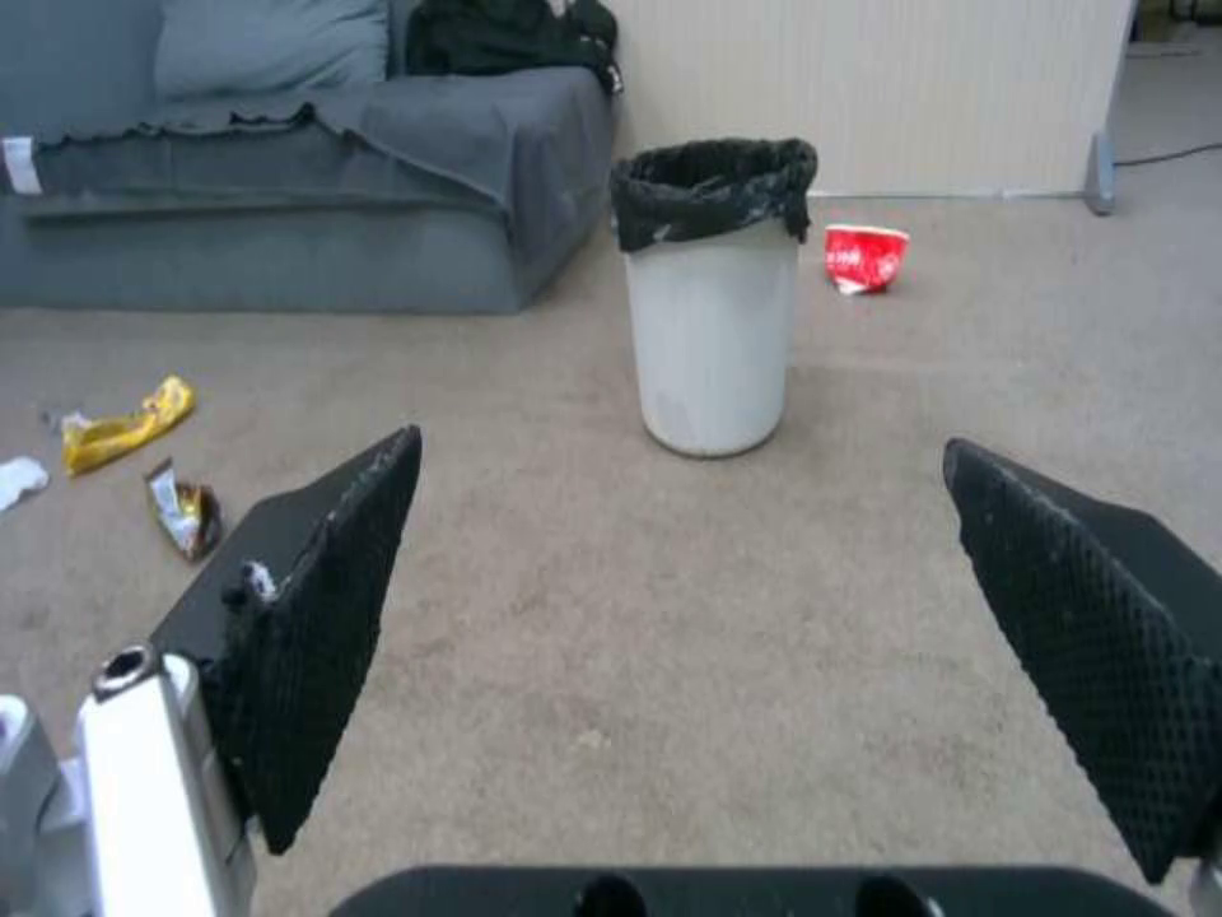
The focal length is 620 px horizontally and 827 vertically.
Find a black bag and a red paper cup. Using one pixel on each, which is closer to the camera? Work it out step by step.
Black bag: at (698, 201), depth: about 65.8 cm
Red paper cup: at (863, 256), depth: about 115.4 cm
Depths: 65.8 < 115.4
Answer: black bag
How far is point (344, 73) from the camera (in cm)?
153.5
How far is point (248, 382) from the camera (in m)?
1.095
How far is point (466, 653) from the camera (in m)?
0.589
